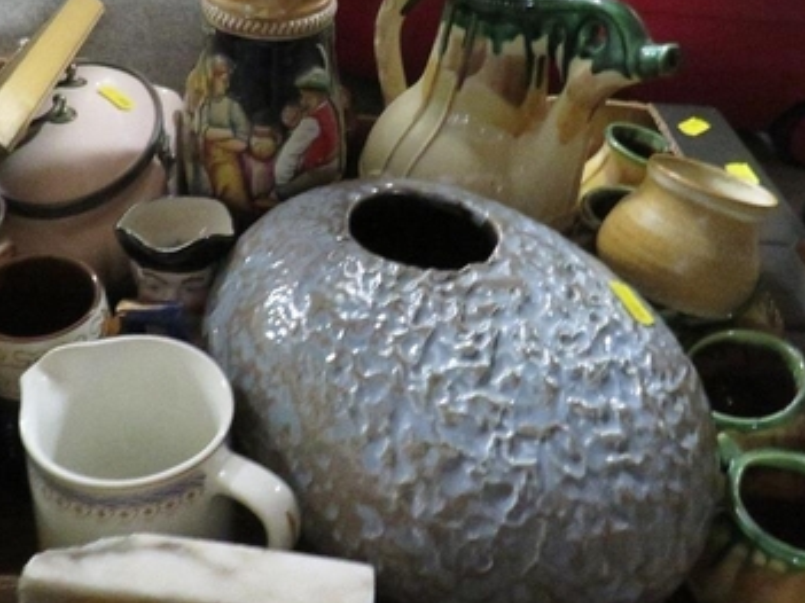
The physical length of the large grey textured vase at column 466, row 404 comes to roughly 0.269 m.
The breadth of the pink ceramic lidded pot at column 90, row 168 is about 0.121 m.
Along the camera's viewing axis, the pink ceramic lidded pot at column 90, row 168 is 0.872 m out.
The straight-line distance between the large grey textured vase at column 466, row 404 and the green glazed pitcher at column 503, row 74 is 0.242 m.
